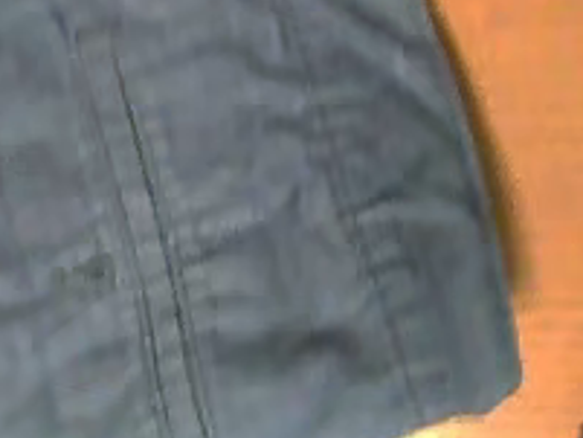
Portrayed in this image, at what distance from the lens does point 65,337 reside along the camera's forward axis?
0.961 ft

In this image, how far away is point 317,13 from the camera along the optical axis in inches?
11.24

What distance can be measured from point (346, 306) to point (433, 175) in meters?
0.046

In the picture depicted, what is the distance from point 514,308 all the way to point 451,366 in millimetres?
36

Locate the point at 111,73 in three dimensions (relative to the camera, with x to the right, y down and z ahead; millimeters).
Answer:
(-56, -45, 288)

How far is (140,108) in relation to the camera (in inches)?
11.45

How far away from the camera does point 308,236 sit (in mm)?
287

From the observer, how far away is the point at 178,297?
0.961 ft

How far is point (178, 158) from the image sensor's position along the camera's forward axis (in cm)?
29.2

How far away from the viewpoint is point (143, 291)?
295mm

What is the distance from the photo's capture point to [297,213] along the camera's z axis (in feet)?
0.952

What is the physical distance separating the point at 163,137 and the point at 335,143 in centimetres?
5.2

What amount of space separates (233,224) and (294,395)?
54 millimetres

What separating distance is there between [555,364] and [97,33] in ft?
0.557

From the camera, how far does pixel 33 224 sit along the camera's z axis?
0.965 feet

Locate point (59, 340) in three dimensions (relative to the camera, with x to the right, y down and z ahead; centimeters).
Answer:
(-7.3, 3.9, 29.3)

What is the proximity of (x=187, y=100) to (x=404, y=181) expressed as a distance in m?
0.069

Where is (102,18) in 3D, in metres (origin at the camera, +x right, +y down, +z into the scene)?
(-0.059, -0.062, 0.286)
